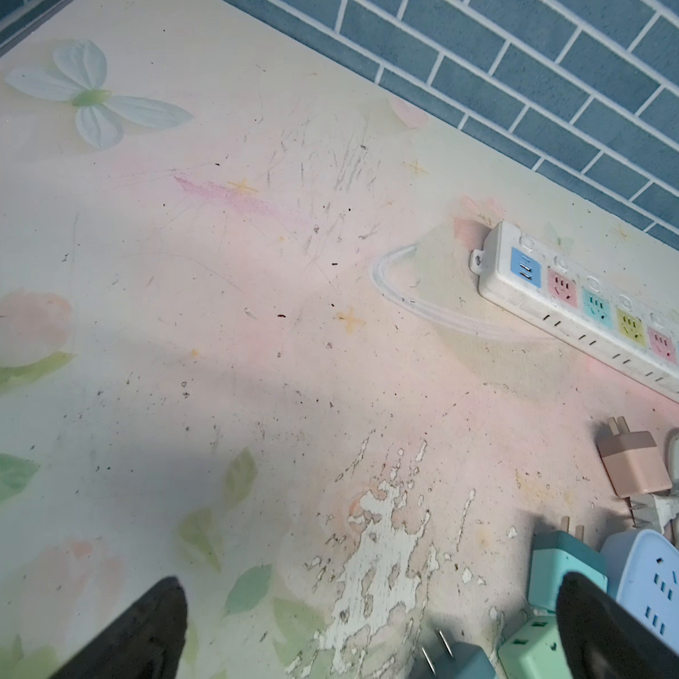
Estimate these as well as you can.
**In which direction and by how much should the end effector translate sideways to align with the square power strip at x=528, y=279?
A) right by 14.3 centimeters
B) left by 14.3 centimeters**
A

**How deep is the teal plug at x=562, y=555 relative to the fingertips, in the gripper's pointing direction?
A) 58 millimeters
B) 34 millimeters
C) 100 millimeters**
C

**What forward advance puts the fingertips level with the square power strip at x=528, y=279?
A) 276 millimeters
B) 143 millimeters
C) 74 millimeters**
A

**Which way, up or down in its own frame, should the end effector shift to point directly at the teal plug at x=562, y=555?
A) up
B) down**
B

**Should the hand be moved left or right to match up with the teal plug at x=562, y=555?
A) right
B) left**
A

